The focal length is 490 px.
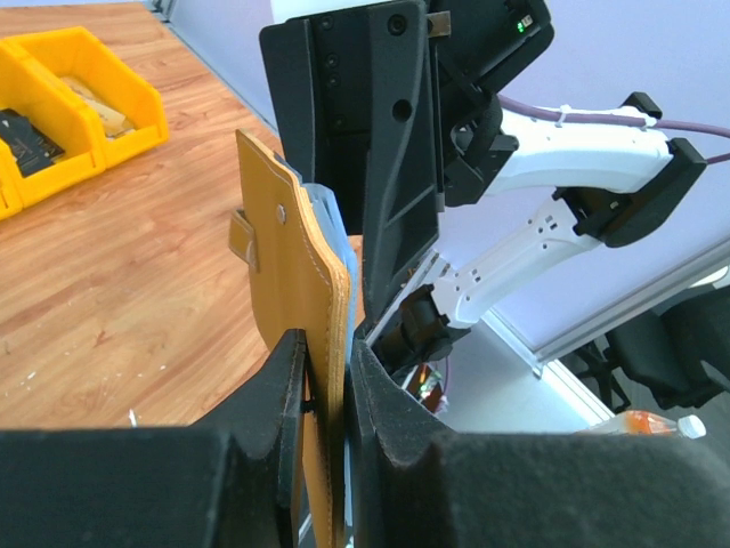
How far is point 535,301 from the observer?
0.95 metres

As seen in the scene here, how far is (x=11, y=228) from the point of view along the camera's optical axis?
1.689ft

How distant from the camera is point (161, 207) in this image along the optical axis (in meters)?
0.65

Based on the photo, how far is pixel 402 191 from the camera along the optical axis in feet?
0.66

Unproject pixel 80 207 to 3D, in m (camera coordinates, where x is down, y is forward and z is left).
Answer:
(-0.082, 0.580, 0.349)

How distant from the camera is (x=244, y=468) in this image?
0.04 m

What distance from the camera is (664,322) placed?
2.61 metres

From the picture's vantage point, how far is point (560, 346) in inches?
37.41

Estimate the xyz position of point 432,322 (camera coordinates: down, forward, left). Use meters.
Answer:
(0.062, 0.635, -0.085)

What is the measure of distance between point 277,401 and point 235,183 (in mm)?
721

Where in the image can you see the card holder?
[292,251]

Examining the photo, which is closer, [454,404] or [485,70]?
[485,70]

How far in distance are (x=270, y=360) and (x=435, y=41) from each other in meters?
0.16

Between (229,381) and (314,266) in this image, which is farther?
(229,381)

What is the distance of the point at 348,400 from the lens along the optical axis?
0.357ft

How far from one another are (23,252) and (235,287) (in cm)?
24.7

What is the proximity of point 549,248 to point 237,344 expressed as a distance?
380 mm

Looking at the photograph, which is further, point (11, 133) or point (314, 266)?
point (11, 133)
